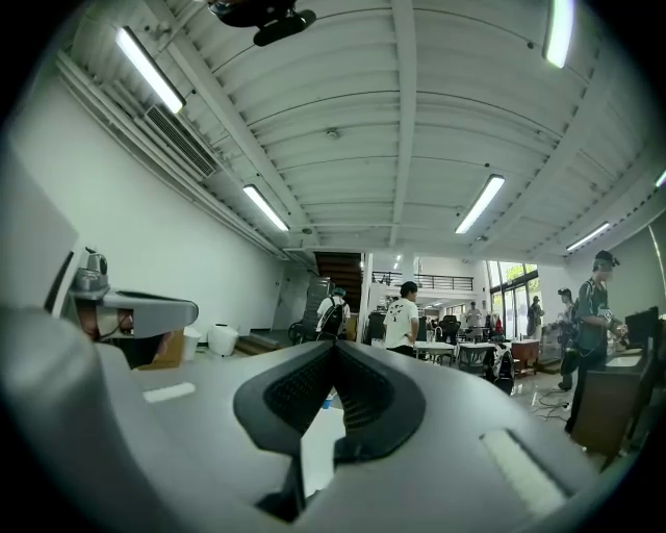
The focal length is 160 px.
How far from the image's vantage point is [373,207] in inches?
94.95

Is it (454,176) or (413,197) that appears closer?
(454,176)

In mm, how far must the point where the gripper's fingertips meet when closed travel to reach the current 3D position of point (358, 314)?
3530

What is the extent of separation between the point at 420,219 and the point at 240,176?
297.4cm

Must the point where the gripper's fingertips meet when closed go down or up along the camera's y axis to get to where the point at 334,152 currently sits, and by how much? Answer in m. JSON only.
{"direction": "up", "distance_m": 1.294}

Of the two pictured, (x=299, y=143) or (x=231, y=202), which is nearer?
(x=299, y=143)

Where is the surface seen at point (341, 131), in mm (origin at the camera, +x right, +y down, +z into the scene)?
(43, -1315, 1312)

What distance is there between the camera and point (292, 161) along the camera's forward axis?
173.1 cm

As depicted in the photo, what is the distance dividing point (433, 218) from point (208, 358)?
4.381 metres

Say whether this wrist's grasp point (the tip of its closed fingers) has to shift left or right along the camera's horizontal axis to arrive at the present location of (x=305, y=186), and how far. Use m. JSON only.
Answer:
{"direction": "left", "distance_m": 0.466}

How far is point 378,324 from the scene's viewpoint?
3.012 m

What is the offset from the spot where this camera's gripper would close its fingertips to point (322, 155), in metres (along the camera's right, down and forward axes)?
(-0.174, -1.294, 1.512)

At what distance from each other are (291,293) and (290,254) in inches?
59.81

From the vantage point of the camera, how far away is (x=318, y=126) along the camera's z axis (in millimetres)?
1274

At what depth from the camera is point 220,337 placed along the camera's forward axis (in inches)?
88.62

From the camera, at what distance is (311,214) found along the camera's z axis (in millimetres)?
2844

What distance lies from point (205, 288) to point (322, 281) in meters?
2.404

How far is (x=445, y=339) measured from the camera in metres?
2.821

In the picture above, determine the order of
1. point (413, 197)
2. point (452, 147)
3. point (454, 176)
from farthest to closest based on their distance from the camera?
point (413, 197) > point (454, 176) > point (452, 147)

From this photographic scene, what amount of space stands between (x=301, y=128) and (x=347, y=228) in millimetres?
2039

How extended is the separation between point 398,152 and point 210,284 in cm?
359.3

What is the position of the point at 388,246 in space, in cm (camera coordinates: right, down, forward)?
(108.2, -33.3, 321.1)

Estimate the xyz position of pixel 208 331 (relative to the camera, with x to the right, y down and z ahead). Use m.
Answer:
(-2.448, 1.325, 2.332)

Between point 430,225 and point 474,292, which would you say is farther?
point 474,292

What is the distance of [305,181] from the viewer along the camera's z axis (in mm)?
2048

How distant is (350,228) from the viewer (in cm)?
309.5

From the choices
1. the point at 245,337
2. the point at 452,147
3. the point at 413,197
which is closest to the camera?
the point at 452,147
